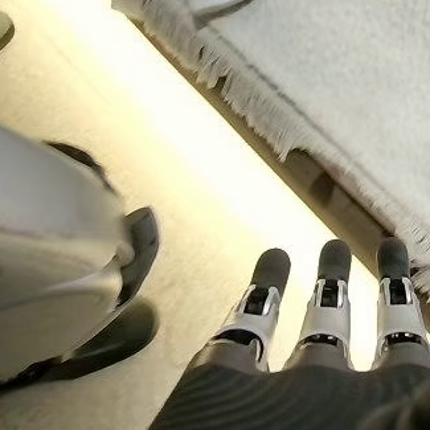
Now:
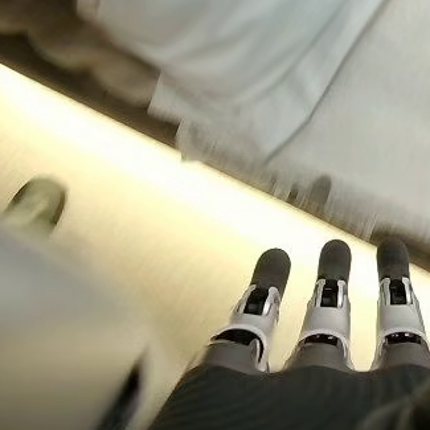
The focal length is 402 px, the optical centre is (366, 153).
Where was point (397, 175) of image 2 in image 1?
[341, 82]
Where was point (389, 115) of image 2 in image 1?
[354, 10]
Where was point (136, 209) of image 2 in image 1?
[76, 72]
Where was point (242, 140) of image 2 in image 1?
out of view
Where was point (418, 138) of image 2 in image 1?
[379, 45]
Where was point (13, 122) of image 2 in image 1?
out of view
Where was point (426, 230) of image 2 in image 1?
[355, 160]
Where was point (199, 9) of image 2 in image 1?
out of view
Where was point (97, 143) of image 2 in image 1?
out of view
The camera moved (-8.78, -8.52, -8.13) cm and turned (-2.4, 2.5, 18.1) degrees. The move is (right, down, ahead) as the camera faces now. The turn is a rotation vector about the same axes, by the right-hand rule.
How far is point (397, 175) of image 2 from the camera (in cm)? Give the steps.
Same point in image 1: (341, 82)
Lens distortion: small
With the camera's turn undone = (341, 82) rotated by (2.4, -2.5, -18.1) degrees = (300, 79)
Disparity in x = 300 − 397 = -97 px
Pixels from centre = 300 − 366 = -66 px
Depth = (focal length × move right − pixels from centre × move ahead) / disparity = (402 × (-8.78) − (-66) × (-8.13)) / (-97) = (-3529.56 − 536.58) / (-97) = -4066.14 / (-97) = 41.9 cm
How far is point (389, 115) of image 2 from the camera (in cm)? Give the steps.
Same point in image 1: (354, 10)
Lens distortion: small
With the camera's turn undone = (354, 10) rotated by (2.4, -2.5, -18.1) degrees = (289, 4)
Disparity in y = 4 − 115 = -111 px
Pixels from centre = 4 − 153 = -149 px
Depth = (focal length × move down − pixels from centre × move ahead) / disparity = (402 × (-8.52) − (-149) × (-8.13)) / (-111) = (-3425.04 − 1211.37) / (-111) = -4636.41 / (-111) = 41.8 cm
